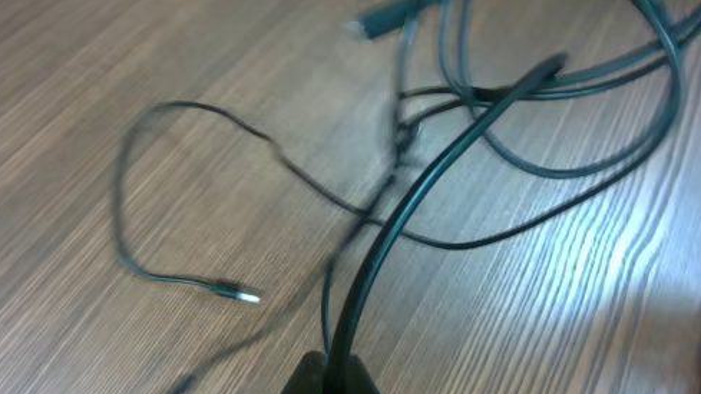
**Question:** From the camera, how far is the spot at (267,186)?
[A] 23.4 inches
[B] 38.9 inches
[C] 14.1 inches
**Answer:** [C] 14.1 inches

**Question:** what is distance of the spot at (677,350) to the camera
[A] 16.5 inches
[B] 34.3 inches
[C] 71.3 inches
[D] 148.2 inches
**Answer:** [A] 16.5 inches

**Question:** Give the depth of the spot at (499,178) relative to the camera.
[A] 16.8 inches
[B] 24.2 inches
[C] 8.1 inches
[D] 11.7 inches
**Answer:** [A] 16.8 inches

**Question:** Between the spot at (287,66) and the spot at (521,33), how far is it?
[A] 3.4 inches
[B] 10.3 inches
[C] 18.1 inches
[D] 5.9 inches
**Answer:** [B] 10.3 inches

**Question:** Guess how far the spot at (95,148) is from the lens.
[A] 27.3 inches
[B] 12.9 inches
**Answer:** [B] 12.9 inches

